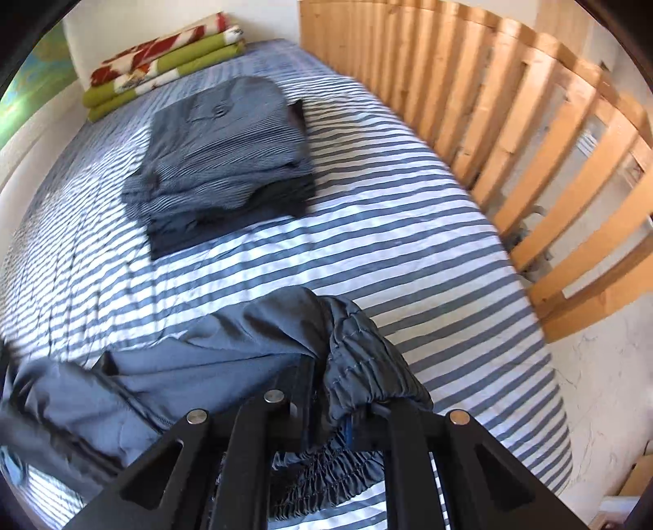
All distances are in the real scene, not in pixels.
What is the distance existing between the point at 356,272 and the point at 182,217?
16.4cm

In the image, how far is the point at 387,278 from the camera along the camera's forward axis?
0.690 feet

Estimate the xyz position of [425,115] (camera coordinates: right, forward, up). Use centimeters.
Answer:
(15.1, 30.6, 25.4)

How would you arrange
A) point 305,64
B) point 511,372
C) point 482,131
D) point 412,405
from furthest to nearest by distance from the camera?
point 305,64, point 482,131, point 511,372, point 412,405

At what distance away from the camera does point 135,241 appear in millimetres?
233

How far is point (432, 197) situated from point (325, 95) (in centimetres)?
30.0

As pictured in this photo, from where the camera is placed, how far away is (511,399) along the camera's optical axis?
16.2cm

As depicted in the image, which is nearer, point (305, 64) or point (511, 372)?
point (511, 372)

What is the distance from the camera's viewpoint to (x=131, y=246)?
23.0cm

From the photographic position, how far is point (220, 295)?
0.207 m

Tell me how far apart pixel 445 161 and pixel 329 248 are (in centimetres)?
23.7

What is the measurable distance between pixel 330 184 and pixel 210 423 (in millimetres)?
251

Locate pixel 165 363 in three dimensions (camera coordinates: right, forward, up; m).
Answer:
(-0.115, 0.147, -0.058)

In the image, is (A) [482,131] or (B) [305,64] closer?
(A) [482,131]

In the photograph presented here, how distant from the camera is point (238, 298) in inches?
8.09

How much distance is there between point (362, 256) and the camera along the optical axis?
0.218 m

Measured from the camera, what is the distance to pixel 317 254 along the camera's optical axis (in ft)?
0.724

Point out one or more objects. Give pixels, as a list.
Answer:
- elastic waistband (358, 351)
